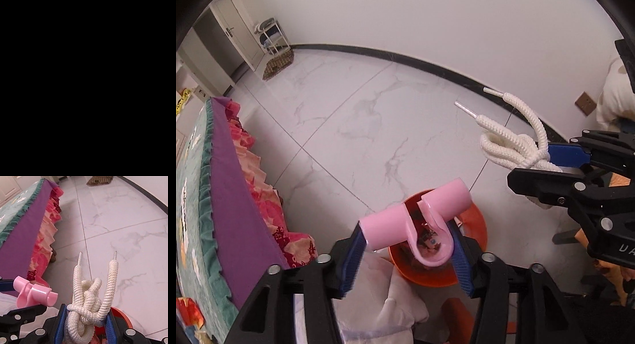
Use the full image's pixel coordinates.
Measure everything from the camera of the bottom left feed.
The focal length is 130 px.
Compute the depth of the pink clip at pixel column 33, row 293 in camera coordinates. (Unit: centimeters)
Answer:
15 cm.
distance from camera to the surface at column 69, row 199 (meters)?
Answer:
1.77 m.
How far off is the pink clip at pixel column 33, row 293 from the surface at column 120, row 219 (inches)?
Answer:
41 in.
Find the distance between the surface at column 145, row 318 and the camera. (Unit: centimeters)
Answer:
53 cm.
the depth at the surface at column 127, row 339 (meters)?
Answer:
0.07 m.
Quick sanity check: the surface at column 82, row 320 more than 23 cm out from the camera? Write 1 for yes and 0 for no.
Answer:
0
